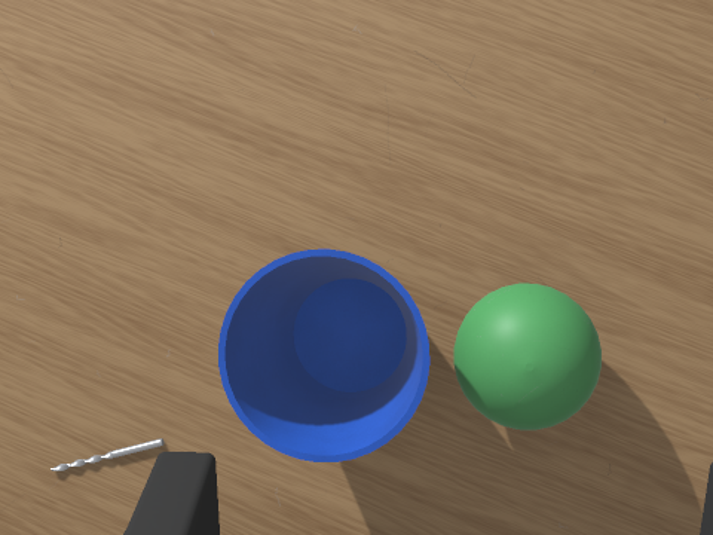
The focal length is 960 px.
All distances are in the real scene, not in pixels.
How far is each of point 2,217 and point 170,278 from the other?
9.5cm

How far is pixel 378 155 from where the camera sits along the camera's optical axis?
47.5cm

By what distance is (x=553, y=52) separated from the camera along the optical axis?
0.46m

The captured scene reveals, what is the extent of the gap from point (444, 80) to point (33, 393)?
0.27 meters

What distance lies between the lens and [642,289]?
460mm

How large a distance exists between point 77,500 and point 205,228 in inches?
6.21

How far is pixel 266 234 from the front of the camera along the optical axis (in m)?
0.48

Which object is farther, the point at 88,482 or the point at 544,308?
the point at 88,482

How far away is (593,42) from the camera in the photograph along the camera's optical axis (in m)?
0.46

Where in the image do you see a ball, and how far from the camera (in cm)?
(528, 357), 40.3 cm

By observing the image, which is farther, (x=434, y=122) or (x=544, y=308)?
(x=434, y=122)

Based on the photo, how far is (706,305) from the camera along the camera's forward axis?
0.46m

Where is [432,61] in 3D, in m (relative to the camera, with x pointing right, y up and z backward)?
(0.038, 0.101, -0.469)

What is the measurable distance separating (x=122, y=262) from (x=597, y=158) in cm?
24.4

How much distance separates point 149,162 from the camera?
0.49 metres

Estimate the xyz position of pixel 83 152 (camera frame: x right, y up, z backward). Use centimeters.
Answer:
(-13.9, 5.9, -49.7)

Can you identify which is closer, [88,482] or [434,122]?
[434,122]

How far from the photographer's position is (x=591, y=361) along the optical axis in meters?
0.41

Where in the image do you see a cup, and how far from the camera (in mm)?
(324,355), 479 mm
